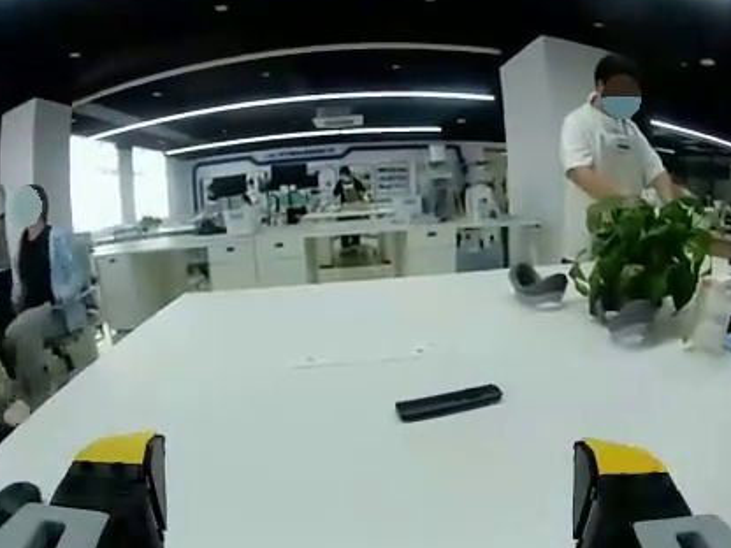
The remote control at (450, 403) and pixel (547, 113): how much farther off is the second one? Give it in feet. 5 feet
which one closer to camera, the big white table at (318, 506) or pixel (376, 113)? the big white table at (318, 506)
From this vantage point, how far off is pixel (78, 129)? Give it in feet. 9 feet
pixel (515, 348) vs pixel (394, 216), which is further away pixel (394, 216)
